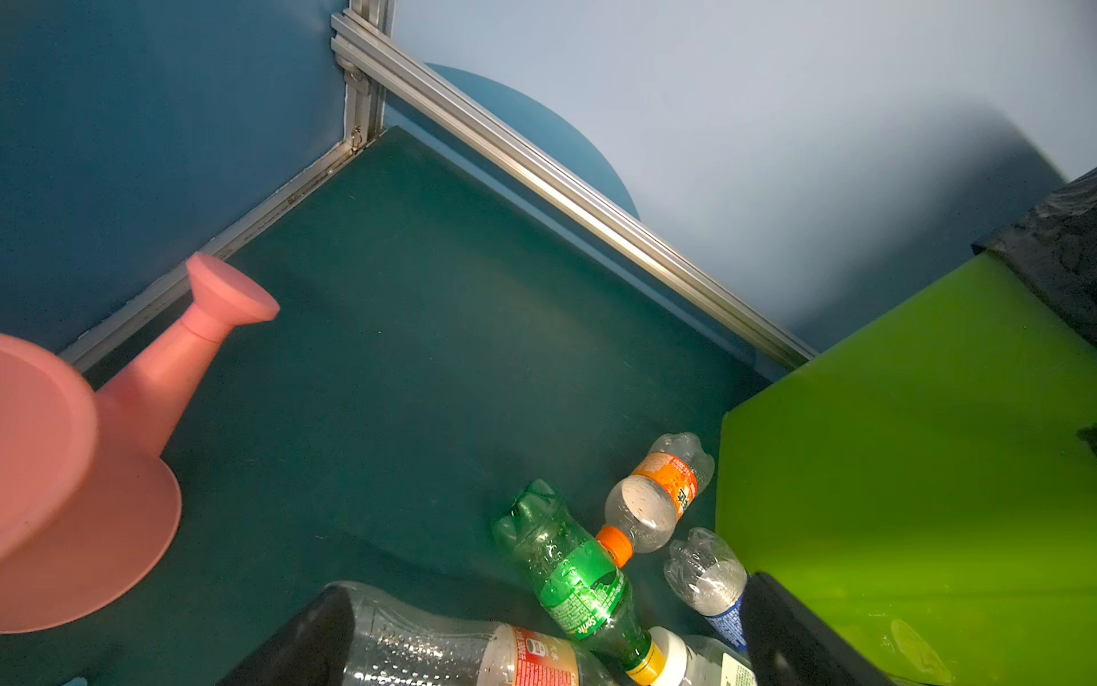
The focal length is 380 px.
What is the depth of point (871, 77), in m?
0.335
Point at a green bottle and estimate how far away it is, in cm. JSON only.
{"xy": [576, 579], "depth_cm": 27.5}
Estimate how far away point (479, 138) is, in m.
0.424
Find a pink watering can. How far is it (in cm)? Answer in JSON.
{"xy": [89, 489], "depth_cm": 15.1}
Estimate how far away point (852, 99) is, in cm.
34.9
